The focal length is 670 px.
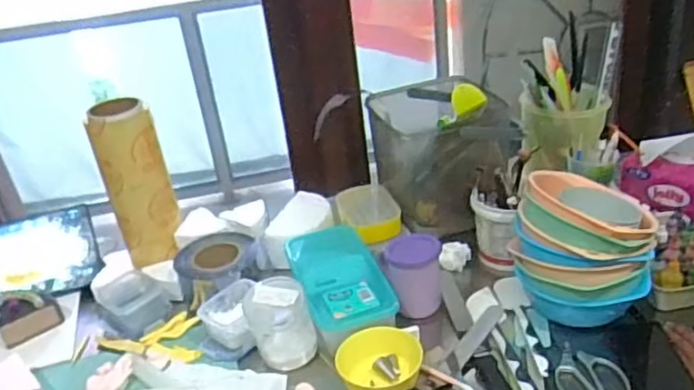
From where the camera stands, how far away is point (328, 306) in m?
0.96

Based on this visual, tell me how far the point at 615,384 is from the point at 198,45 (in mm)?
2124

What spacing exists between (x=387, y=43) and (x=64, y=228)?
1873mm

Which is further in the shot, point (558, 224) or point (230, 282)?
point (230, 282)

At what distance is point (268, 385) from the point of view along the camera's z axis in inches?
36.02

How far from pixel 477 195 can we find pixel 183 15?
5.909 ft

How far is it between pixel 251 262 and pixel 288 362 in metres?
0.19

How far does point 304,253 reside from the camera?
108.6 cm

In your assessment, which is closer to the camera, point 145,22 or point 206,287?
point 206,287

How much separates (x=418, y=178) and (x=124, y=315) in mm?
529

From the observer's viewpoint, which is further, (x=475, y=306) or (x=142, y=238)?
(x=142, y=238)

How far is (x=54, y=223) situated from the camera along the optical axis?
119.5 centimetres

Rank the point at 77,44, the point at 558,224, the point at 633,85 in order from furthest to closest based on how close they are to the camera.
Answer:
1. the point at 77,44
2. the point at 633,85
3. the point at 558,224

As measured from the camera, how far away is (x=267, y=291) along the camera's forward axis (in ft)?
3.07

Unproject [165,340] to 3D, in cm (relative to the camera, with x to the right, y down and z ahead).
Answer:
(-27.9, 22.4, 103.4)

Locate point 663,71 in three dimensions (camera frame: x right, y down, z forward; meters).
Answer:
(0.668, -0.260, 1.389)

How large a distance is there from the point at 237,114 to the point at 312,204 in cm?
159.8

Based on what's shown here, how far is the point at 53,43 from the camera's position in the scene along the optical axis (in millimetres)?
2511

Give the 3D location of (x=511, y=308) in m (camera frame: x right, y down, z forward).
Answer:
(0.246, 0.170, 0.984)

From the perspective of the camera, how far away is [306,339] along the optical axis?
38.63 inches

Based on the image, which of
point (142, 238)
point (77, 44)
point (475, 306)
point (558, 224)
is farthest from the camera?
point (77, 44)

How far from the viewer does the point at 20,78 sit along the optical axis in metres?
2.52

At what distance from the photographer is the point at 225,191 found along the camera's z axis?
285.2 centimetres
